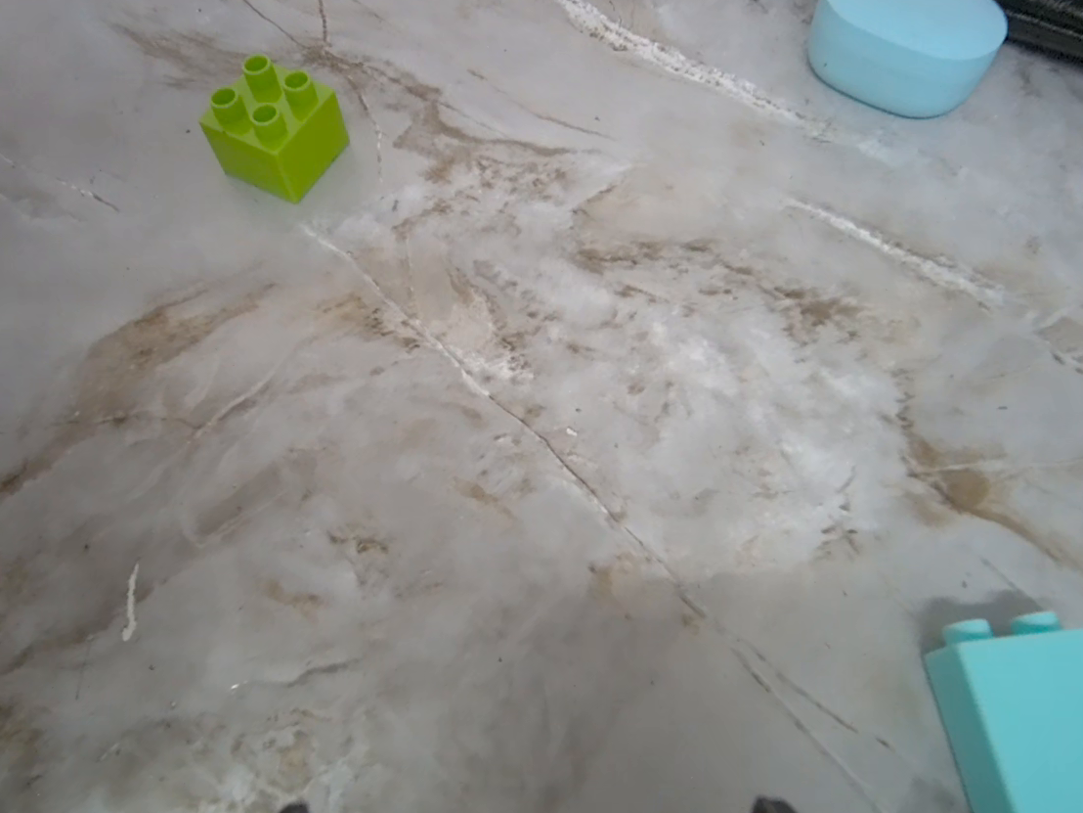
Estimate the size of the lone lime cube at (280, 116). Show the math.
Physical span ≈ 3.9 cm
Edge pixels: (238, 177), (310, 76)
Apparent span = √((310 − 238)² + (177 − 76)²) = 124 px
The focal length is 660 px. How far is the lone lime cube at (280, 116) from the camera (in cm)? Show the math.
Depth = focal length × physical span / apparent span = 660 × 3.9 / 124 = 20.8 cm
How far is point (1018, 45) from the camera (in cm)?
24.4
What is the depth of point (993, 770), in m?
0.14
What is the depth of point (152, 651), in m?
0.16
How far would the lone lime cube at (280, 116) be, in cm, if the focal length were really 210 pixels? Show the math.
Depth = focal length × physical span / apparent span = 210 × 3.9 / 124 = 6.6 cm
